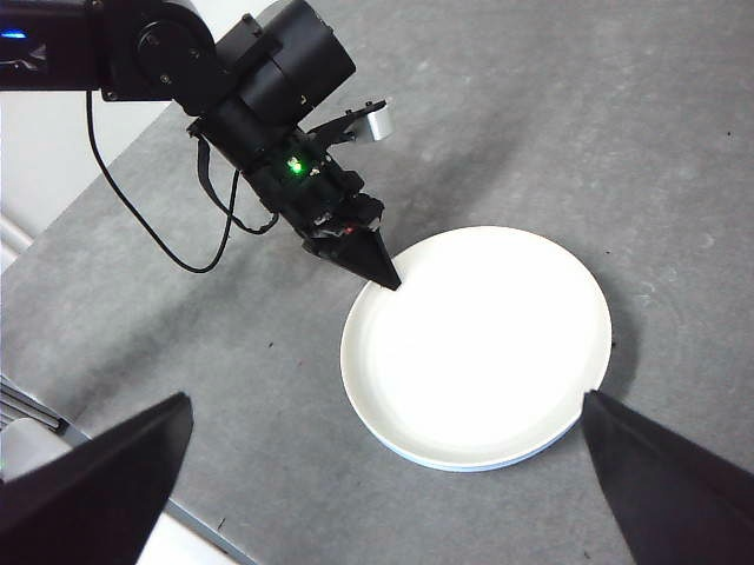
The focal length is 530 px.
Input: relative position of the black arm mount at <252, 85> wrt fingertips in gripper coords
Output: 3.5 in to the left, 2.6 in up, 10.7 in forward
Input: How far should I advance the hand so its fingertips are level with the white plate at <469, 365>?
Output: 10.2 in
Input: If I wanted my jaws lined up with the white plate at <469, 365>, how far would I slide sideways?
Output: 2.5 in to the right
